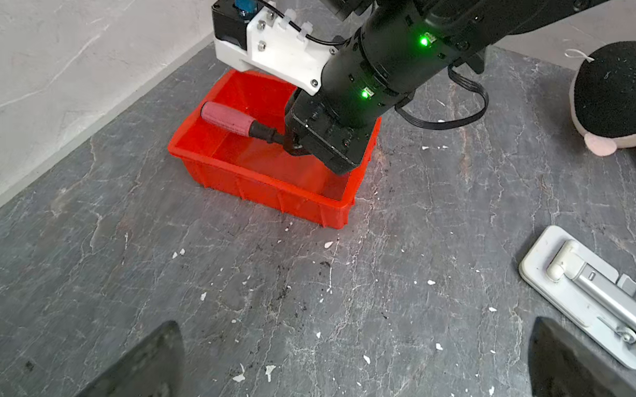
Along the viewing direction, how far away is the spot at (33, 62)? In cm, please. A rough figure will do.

Close to 42 cm.

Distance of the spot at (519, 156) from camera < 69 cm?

Yes.

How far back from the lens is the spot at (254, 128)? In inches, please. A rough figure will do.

Close to 14 in.

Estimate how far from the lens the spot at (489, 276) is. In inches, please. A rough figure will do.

The spot at (489, 276) sits about 13 in away.

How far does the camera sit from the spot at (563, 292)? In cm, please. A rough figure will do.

30 cm or so.

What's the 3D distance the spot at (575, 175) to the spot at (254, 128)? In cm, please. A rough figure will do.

I'd say 36 cm.

